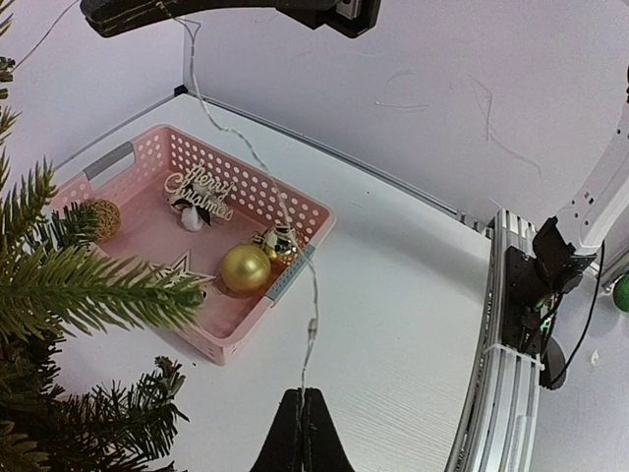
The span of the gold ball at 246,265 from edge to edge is 2.2 in.
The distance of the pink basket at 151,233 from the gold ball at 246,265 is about 6.1 in.
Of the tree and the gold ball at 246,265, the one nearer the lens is the tree.
